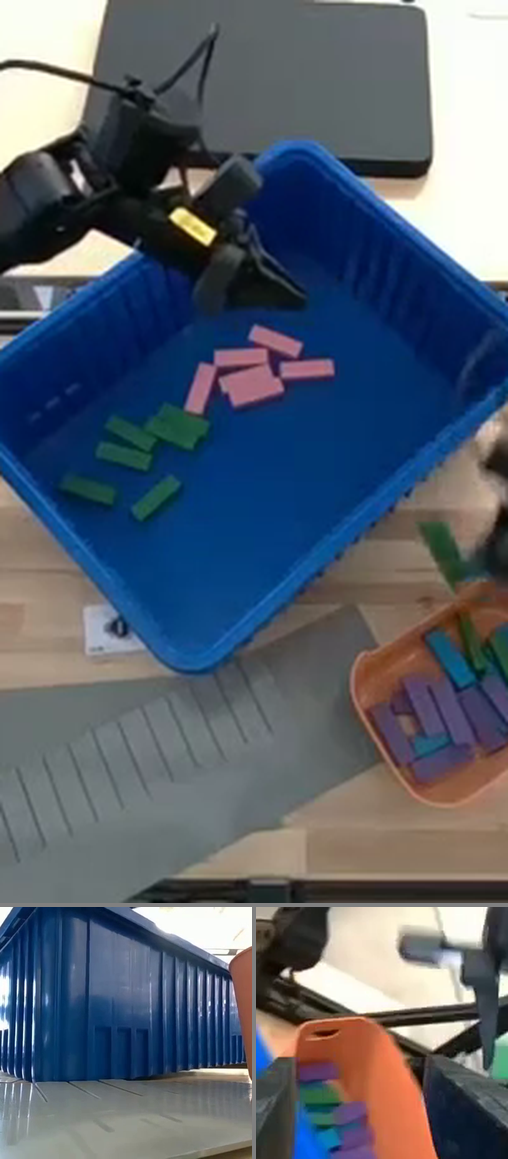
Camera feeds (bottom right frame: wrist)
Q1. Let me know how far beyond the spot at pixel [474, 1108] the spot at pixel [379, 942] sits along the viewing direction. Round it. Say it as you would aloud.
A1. two hundred sixty-five centimetres

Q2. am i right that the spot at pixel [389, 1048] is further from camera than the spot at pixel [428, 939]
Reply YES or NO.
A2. YES

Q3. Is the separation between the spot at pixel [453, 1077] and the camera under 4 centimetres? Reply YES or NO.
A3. NO

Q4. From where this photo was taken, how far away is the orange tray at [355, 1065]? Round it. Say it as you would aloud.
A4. sixty-nine centimetres

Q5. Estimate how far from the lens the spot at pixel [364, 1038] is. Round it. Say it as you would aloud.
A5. sixty-eight centimetres

